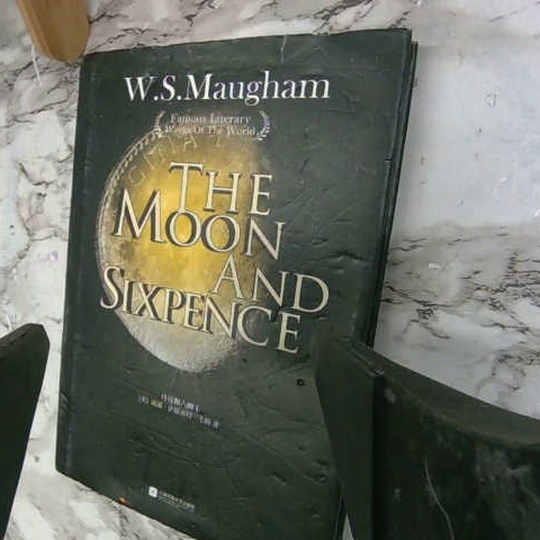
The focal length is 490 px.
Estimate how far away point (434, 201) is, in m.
0.179
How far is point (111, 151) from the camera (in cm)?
22.9
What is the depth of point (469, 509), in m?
0.064
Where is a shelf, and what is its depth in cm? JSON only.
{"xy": [54, 26], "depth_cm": 23.4}
